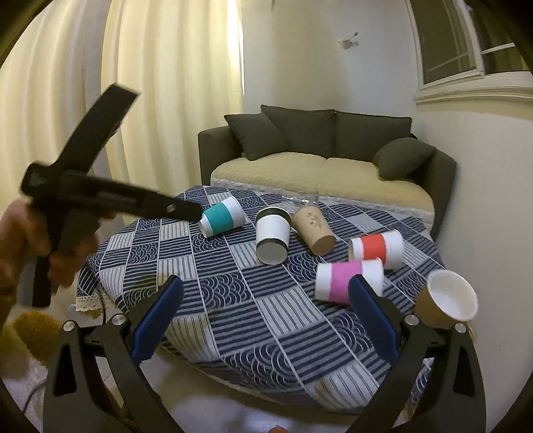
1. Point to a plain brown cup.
x=313, y=230
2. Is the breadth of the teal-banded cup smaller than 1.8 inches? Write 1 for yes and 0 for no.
0
